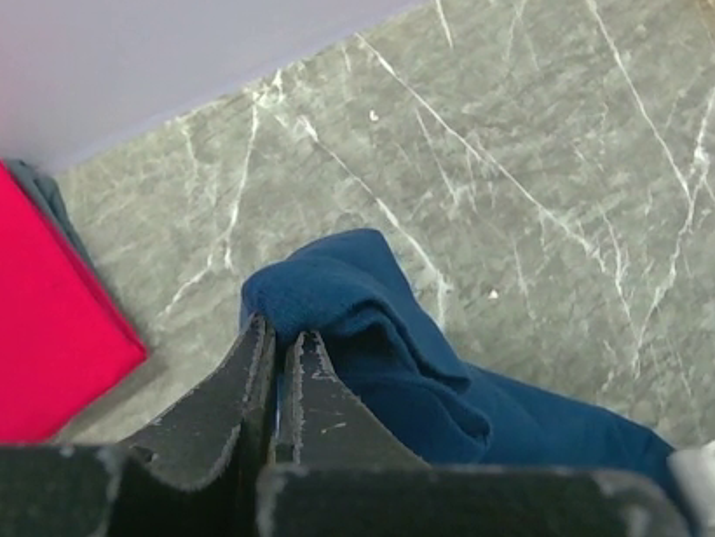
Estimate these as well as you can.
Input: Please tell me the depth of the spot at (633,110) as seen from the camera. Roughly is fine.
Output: 0.64 m
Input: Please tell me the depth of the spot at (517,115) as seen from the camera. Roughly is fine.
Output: 0.63 m
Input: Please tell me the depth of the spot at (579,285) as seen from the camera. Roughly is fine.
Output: 0.58 m
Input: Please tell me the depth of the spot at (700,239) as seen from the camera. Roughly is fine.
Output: 0.59 m
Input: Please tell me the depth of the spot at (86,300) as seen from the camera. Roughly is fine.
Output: 0.51 m
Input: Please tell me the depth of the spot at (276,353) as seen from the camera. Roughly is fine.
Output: 0.12 m
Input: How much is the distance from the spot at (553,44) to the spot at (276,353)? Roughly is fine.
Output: 0.62 m
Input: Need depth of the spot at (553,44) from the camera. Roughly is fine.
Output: 0.66 m
